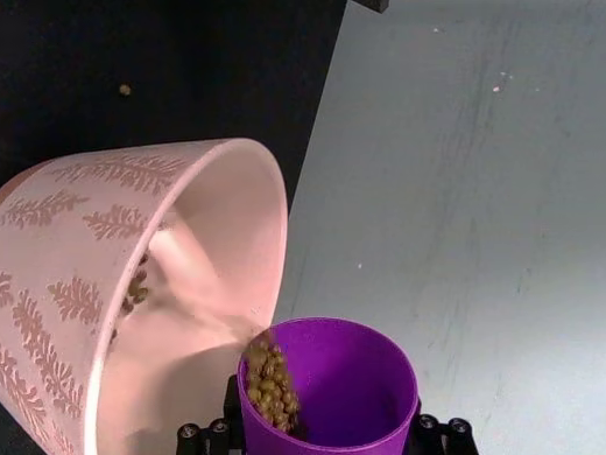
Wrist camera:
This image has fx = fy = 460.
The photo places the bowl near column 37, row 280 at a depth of 4.9 inches.
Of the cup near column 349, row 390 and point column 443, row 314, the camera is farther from point column 443, row 314.
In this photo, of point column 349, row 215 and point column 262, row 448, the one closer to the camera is point column 262, row 448.
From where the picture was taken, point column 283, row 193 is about 8.1 inches away.
